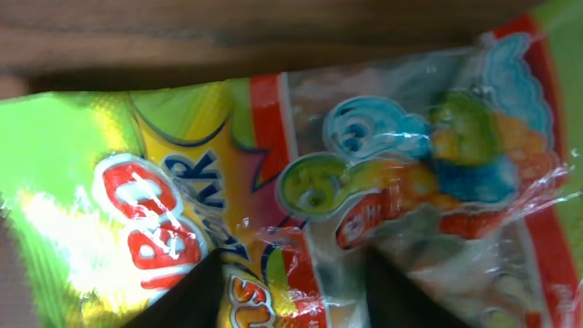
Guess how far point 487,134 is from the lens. The depth is 7.6 cm.
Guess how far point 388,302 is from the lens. The depth is 6.6 cm.
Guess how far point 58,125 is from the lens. The depth is 8.0 cm.
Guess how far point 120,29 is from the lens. The depth is 8.9 cm.
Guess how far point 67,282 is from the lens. The depth is 9.2 cm.
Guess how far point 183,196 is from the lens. The depth is 8.1 cm.
